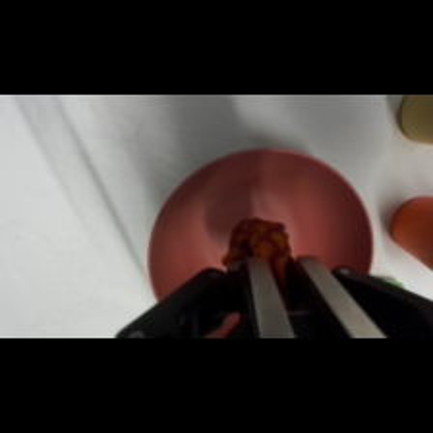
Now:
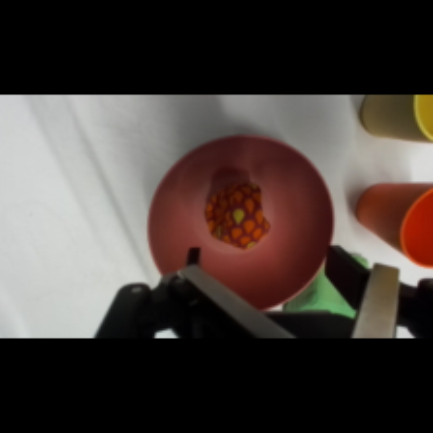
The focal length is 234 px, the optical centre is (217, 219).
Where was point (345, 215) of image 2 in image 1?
[378, 234]
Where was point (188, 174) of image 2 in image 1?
[197, 193]
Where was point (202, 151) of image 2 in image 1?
[214, 168]
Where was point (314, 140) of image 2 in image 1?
[343, 148]
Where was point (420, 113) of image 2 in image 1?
out of view
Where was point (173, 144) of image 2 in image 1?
[178, 156]
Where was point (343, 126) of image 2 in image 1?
[378, 132]
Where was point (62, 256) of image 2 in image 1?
[55, 283]
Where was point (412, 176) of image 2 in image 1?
out of view
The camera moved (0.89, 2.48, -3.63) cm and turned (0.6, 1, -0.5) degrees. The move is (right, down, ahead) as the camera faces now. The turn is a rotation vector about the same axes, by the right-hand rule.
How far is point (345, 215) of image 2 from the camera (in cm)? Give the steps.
In image 1: (378, 234)
Lens distortion: small
Corrected for the turn = (378, 234) rotated by (-0.6, -1, 0.5) degrees = (372, 238)
Parallax in x = 372 − 345 = 27 px
Pixels from centre = 372 − 217 = 155 px
Depth = (focal length × move right − pixels from centre × move ahead) ÷ parallax = (234 × 0.89 − 155 × (-3.63)) ÷ 27 = (208.26 − (-562.65)) ÷ 27 = 770.91 ÷ 27 = 28.6 cm
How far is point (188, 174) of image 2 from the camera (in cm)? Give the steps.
In image 1: (197, 193)
Lens distortion: small
Corrected for the turn = (197, 193) rotated by (-0.6, -1, 0.5) degrees = (193, 195)
Parallax in y = 195 − 174 = 21 px
Pixels from centre = 195 − 219 = -24 px
Depth = (focal length × move down − pixels from centre × move ahead) ÷ parallax = (234 × 2.48 − (-24) × (-3.63)) ÷ 21 = (580.32 − 87.12) ÷ 21 = 493.2 ÷ 21 = 23.5 cm
